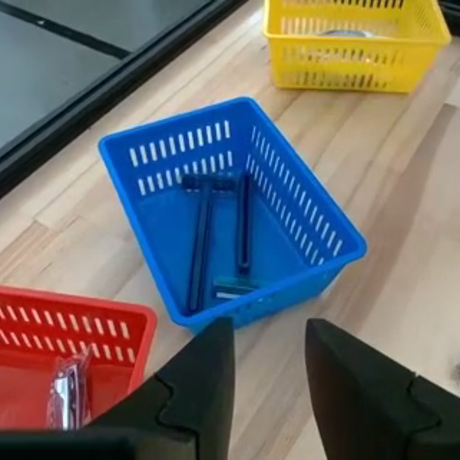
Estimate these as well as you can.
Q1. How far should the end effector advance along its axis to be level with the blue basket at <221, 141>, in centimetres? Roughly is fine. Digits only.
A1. 25

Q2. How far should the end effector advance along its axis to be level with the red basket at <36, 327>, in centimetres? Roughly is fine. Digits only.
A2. 13

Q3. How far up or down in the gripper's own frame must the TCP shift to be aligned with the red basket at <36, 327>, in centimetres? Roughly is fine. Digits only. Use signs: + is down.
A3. 6

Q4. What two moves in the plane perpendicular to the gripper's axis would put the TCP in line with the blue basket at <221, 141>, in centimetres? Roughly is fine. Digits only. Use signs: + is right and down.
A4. [-2, -2]

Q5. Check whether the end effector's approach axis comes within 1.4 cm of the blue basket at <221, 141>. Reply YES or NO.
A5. NO.

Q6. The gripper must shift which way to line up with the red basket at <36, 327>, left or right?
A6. left

